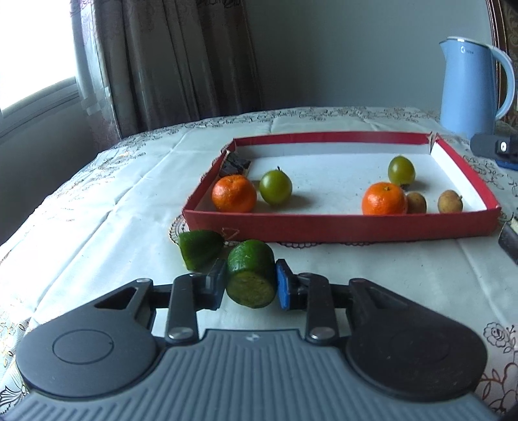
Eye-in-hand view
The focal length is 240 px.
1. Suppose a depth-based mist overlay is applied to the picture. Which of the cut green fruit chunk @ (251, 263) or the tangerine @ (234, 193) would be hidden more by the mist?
the tangerine
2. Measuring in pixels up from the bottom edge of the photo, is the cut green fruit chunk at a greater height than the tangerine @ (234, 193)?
no
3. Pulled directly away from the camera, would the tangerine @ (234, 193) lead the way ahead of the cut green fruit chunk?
yes
